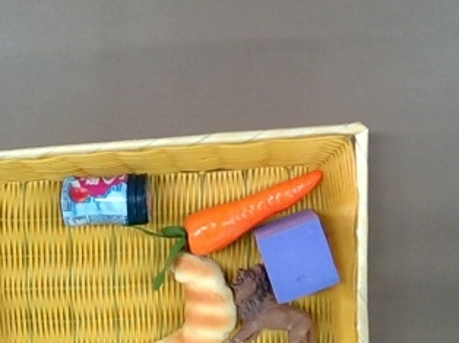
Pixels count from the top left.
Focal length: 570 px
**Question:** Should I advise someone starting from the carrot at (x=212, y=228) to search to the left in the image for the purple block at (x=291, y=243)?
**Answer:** no

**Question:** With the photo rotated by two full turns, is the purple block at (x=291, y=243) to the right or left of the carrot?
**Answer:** right

